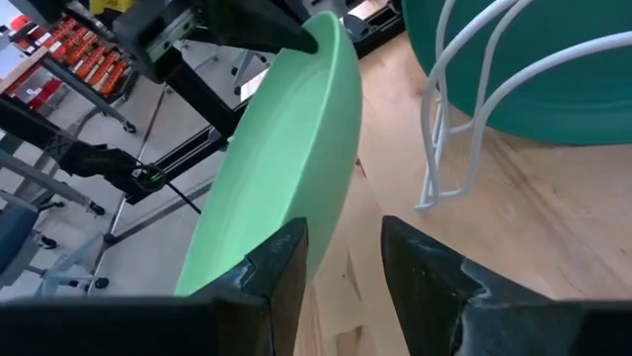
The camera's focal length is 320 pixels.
Sideways, where's the teal plate seen at (569, 108) compared to the fingertips?
right by 0.200 metres
Give the along-axis distance from the fingertip plane to the teal plate seen at (569, 108).
0.168 metres
Check the wrist cam and decide if the hand goes up or down to aim at the teal plate seen at (569, 108).
up
